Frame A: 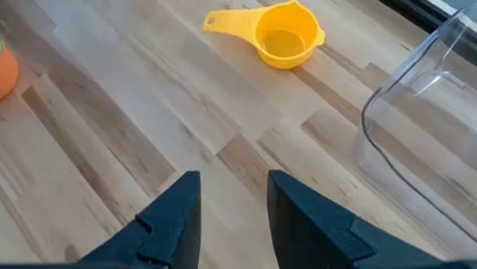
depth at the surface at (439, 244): 15.1 in
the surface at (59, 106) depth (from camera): 18.1 in
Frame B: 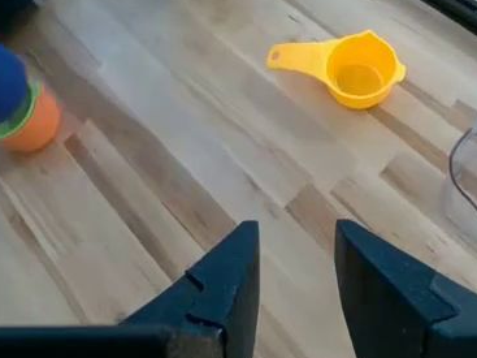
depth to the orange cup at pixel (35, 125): 18.9 in
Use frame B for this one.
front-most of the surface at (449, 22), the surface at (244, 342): the surface at (244, 342)
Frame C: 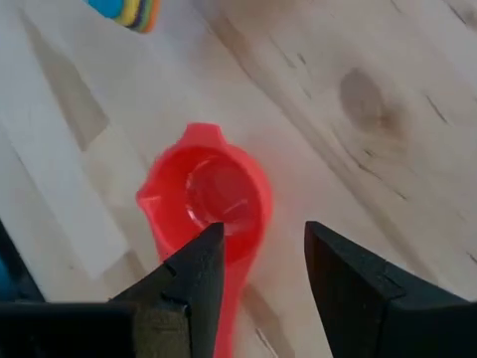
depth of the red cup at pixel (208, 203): 6.2 in
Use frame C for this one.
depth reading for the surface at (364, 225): 5.8 in
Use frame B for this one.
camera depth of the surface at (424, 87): 16.7 in
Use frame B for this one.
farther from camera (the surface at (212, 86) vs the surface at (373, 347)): the surface at (212, 86)
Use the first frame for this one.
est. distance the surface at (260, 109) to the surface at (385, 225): 7.0 in
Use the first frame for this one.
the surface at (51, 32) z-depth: 19.5 in
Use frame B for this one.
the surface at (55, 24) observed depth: 22.7 in
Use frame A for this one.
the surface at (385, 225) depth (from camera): 15.4 in
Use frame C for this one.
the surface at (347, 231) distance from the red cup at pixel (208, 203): 2.7 in
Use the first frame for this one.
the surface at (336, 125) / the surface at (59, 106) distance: 13.5 in
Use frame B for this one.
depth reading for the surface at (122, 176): 19.0 in
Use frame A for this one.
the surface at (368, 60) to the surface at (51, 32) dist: 16.6 in
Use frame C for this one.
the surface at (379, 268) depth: 2.8 in
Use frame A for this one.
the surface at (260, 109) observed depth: 17.2 in
